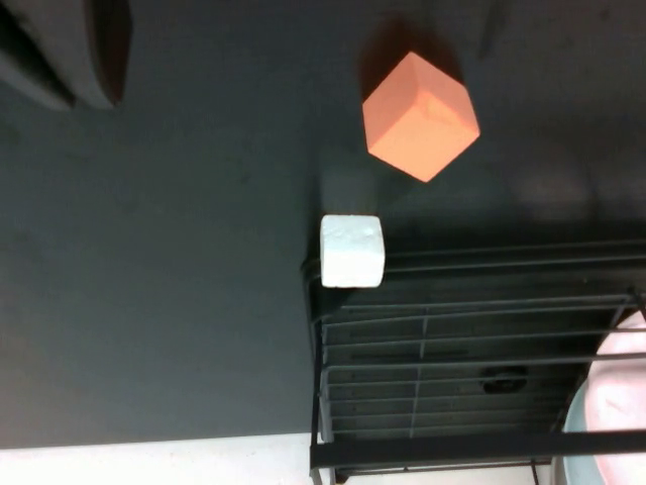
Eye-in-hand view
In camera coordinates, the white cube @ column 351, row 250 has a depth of 37 cm.
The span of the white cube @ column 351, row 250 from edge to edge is 4 cm.
